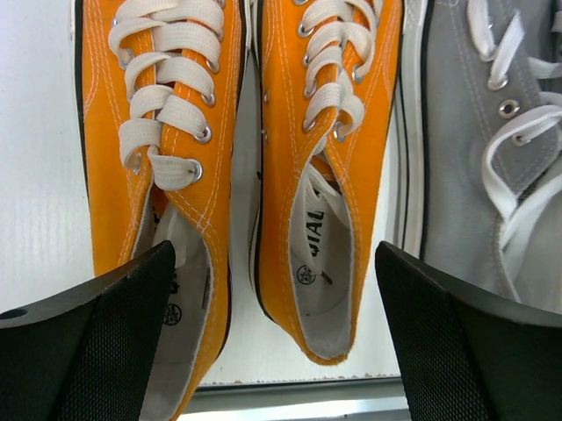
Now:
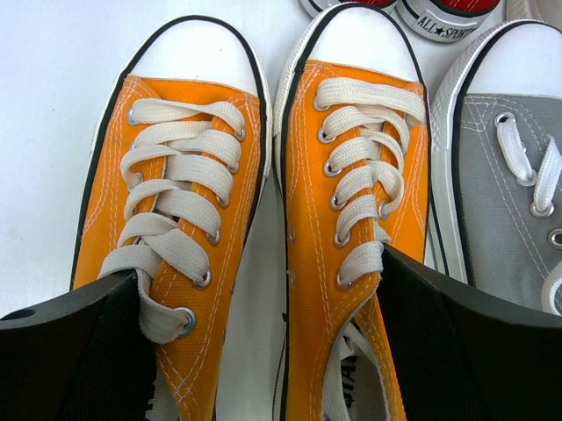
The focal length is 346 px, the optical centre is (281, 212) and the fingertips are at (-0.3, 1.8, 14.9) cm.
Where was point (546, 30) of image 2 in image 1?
out of view
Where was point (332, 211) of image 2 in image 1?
[303, 69]
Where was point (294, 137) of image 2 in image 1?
[270, 1]
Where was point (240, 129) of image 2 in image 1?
out of view
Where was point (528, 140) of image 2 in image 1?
[495, 14]
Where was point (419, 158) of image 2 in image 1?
[391, 30]
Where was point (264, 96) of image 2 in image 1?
out of view
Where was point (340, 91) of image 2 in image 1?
out of view
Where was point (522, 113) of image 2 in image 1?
out of view
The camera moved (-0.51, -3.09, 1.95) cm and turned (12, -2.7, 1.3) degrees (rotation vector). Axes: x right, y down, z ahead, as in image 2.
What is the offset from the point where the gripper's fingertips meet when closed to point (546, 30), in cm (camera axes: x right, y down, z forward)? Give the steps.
In image 1: out of view, so can't triangulate
Depth ~ 19.1 cm
Right of the camera ~ 14.8 cm
Down from the camera ~ -10.2 cm
Offset = (right, down, depth) - fingertips = (14.8, -10.2, 19.1) - (-0.3, 1.8, 14.9) = (15.1, -12.0, 4.2) cm
Between the fingers? no
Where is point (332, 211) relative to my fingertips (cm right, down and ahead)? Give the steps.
In image 1: (303, 69)
Lens distortion: small
With the camera's turn undone = (303, 69) rotated by (-12, 2.7, -1.3) degrees = (315, 147)
Disparity in y = 147 - 211 = -64 px
Pixels from centre = 147 - 212 = -65 px
Depth = (focal length * move down - pixels from centre * move ahead) / disparity = (346 * (-3.09) - (-65) * 1.95) / (-64) = (-1069.14 - (-126.75)) / (-64) = -942.39 / (-64) = 14.7 cm
Right of the camera = (x - centre x) * depth / focal length = (332 - 281) * 14.7 / 346 = 2.2 cm
Down from the camera = (y - centre y) * depth / focal length = (211 - 212) * 14.7 / 346 = 0.0 cm
Offset = (right, down, depth) - fingertips = (2.2, 0.0, 14.7) - (-0.3, 1.8, 14.9) = (2.5, -1.8, -0.2) cm
Between the fingers? maybe
